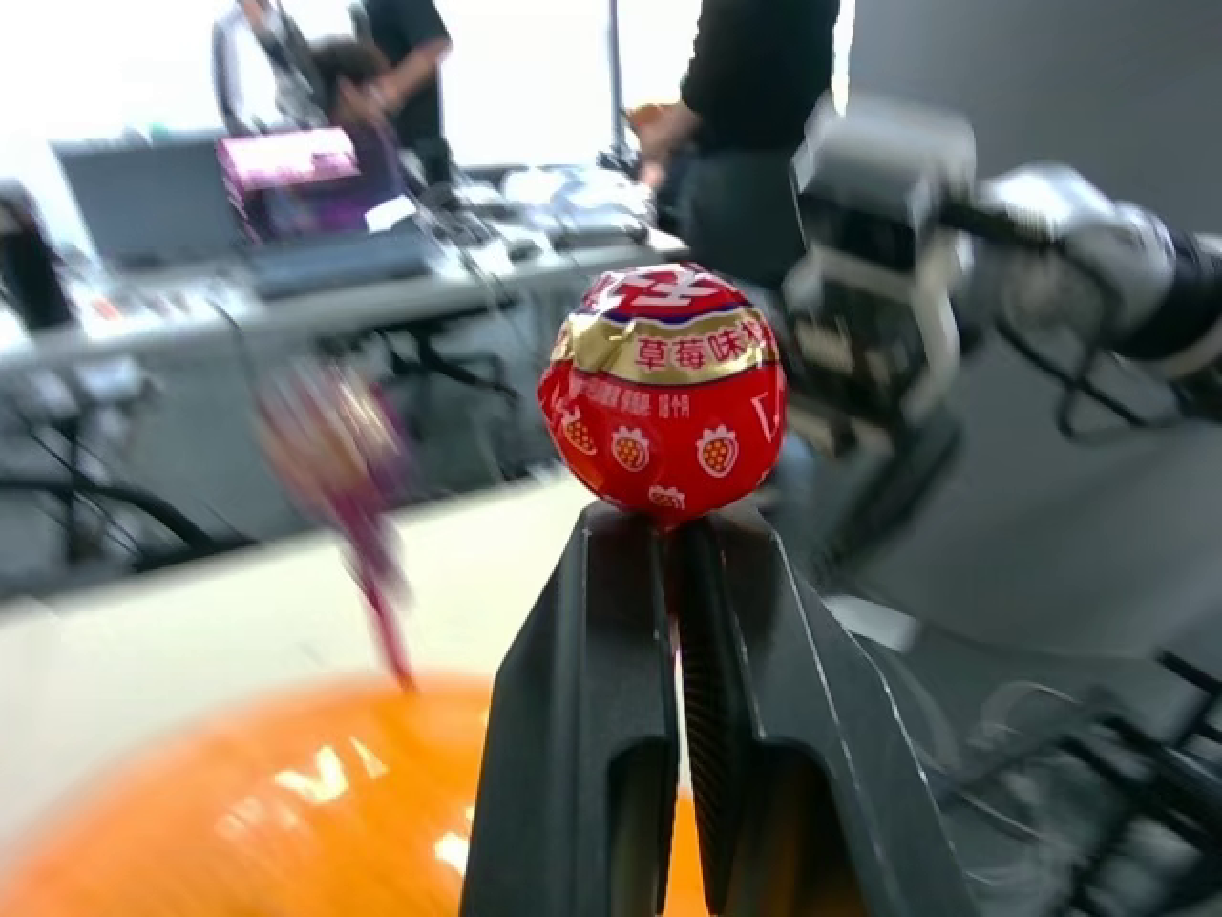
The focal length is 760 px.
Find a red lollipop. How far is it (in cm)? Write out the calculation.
Location: (661, 396)
Endpoints: (619, 505), (719, 280)
Size in pixels = √((719 − 619)² + (505 − 280)²) = 246 px
Real size ≈ 2.8 cm
Depth = focal length × real size / size in pixels = 760 × 2.8 / 246 = 8.7 cm
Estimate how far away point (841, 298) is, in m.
0.269
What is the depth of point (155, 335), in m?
1.120
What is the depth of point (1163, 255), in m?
0.292
